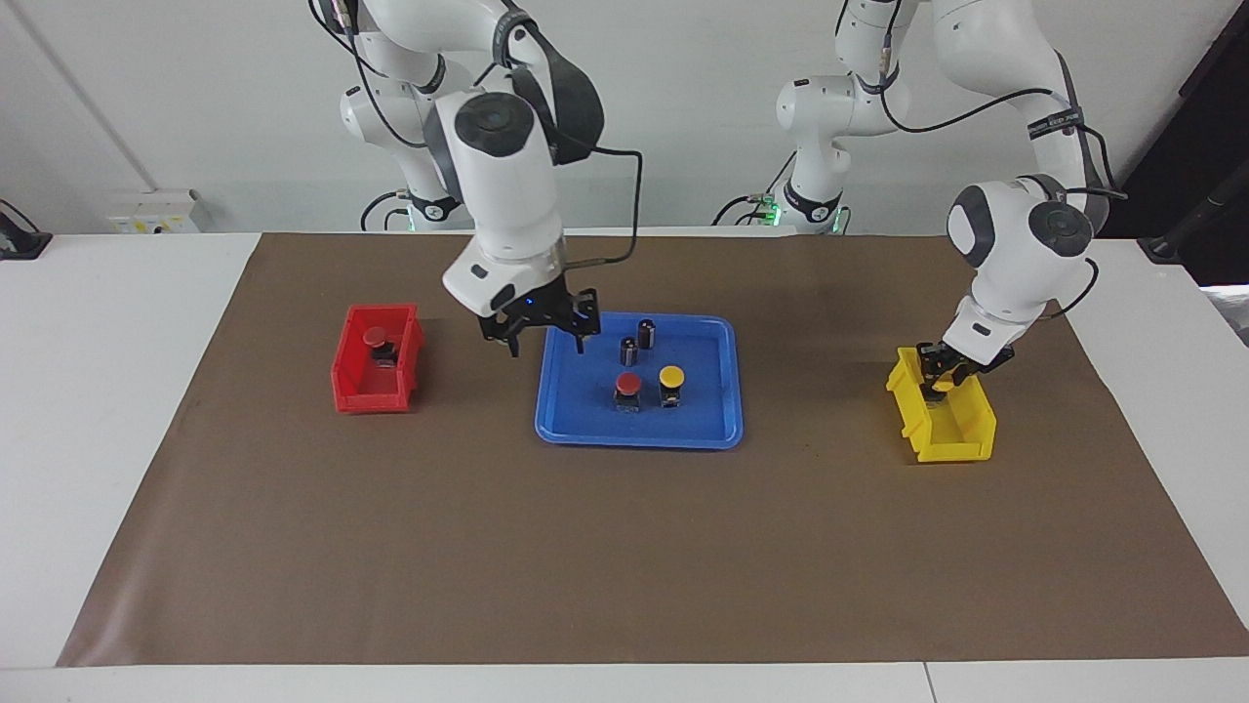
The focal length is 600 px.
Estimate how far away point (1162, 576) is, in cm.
86.6
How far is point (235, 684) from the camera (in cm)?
76.2
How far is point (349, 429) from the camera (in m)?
0.97
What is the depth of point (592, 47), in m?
1.55
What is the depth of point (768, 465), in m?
0.95
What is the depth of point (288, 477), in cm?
92.4
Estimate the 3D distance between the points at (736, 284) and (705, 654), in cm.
66.5
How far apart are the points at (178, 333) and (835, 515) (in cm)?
116.9
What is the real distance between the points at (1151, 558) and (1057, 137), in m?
0.63
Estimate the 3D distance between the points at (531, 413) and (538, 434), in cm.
4.0
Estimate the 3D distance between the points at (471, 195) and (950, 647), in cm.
82.6
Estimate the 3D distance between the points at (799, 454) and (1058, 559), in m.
0.39
